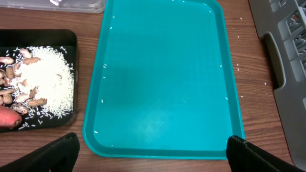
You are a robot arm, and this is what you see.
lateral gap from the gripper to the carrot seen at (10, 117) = 229 mm to the left
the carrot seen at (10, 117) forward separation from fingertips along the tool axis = 128 mm
